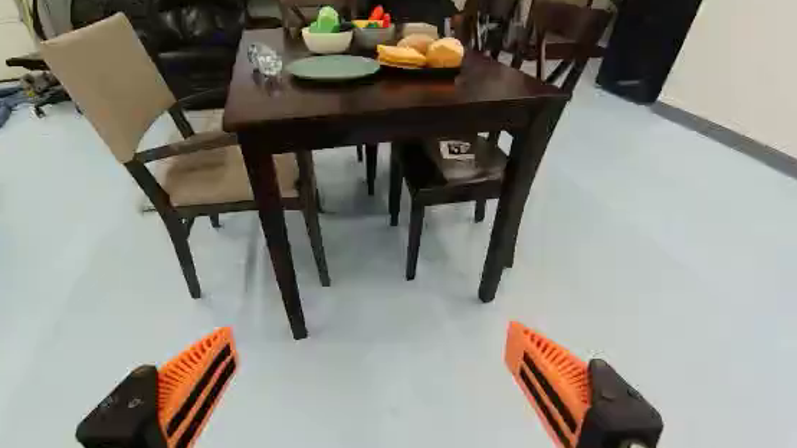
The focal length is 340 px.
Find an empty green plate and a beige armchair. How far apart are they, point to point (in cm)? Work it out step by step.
Empty green plate: pixel (333, 68), depth ≈ 92.0 cm
Beige armchair: pixel (118, 90), depth ≈ 88.4 cm
Gap across the image ≈ 56.0 cm
Depth gap = 92.0 - 88.4 = 3.6 cm
Straight-line distance = sqrt(gap across the image^2 + depth gap^2) = sqrt(56.0^2 + 3.6^2) = 56.1 cm
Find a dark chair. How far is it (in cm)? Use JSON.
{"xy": [456, 169], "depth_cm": 114.7}
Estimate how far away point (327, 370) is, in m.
1.03
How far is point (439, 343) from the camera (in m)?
1.11
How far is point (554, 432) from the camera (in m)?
0.14
